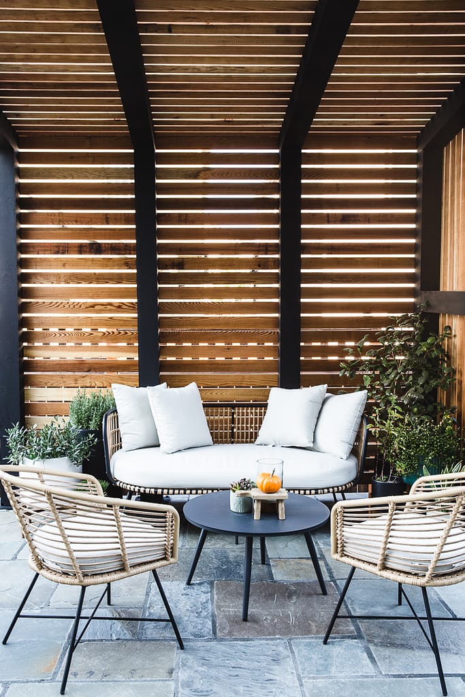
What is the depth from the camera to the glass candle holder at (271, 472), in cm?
343.8
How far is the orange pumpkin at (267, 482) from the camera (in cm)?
329.7
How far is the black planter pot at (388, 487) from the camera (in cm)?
463.3
